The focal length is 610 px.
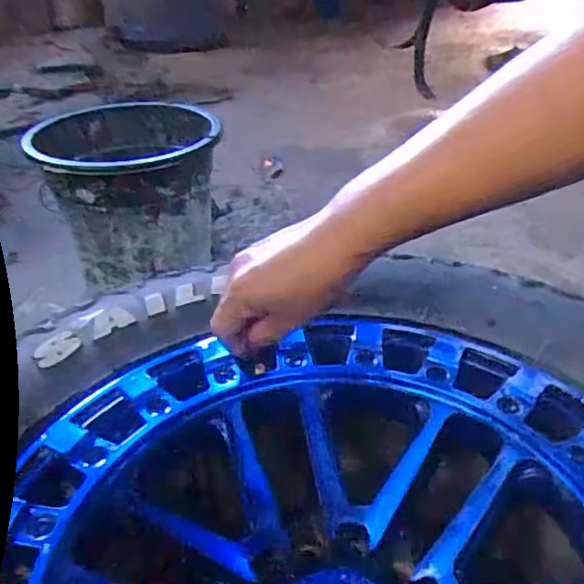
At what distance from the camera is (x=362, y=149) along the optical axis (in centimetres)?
157.4

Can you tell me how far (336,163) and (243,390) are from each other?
3.767 ft

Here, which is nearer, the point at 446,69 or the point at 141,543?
the point at 141,543

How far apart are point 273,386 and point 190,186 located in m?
0.535

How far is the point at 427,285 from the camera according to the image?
1.878 feet

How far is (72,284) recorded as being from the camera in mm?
1023

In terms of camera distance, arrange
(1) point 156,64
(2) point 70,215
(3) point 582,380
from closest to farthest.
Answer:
(3) point 582,380 < (2) point 70,215 < (1) point 156,64

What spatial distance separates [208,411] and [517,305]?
284 millimetres

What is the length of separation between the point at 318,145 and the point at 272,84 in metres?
0.701

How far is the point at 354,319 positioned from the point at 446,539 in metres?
0.196

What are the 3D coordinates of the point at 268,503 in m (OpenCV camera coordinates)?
(-0.017, 0.158, 0.453)

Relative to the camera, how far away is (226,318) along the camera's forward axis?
1.497ft

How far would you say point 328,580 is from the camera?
414 mm

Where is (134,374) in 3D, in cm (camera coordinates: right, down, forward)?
(-12.7, 6.7, 48.8)

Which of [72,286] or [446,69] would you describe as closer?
[72,286]

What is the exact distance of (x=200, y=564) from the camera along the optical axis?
1.343 ft

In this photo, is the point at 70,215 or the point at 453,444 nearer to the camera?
the point at 453,444

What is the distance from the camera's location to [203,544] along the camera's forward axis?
41.9 cm

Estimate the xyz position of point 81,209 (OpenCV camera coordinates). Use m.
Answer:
(-0.317, -0.124, 0.911)

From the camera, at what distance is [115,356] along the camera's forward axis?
49.9 centimetres

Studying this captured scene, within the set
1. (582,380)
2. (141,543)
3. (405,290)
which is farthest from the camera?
(405,290)

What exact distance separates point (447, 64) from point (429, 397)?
2.545 metres

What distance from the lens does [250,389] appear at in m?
0.489
